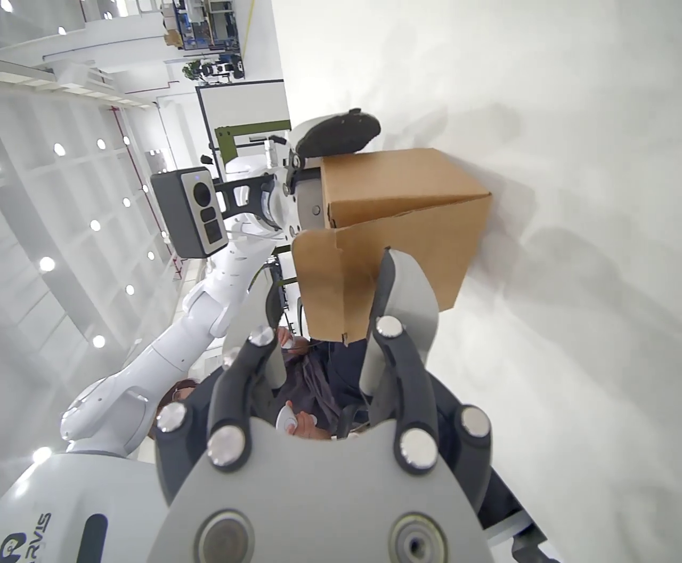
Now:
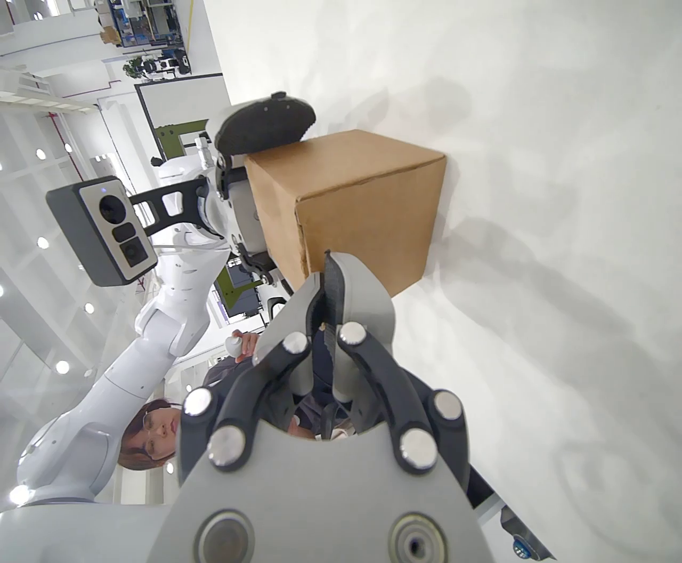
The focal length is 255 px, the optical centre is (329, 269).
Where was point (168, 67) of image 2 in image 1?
[224, 71]
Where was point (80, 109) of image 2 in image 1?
[140, 105]
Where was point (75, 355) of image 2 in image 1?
[111, 331]
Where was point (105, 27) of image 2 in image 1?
[169, 30]
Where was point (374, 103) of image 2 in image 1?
[433, 119]
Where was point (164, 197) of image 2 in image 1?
[235, 189]
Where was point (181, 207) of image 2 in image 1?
[247, 199]
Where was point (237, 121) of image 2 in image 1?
[319, 131]
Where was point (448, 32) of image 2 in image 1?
[507, 66]
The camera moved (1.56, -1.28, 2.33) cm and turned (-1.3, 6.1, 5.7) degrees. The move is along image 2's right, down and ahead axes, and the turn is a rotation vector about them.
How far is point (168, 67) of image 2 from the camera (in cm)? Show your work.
Same point in image 1: (224, 71)
Lens distortion: too large to triangulate
Depth ≈ 416.4 cm
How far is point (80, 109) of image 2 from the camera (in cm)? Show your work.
Same point in image 1: (140, 105)
Lens distortion: too large to triangulate
Depth ≈ 492.2 cm
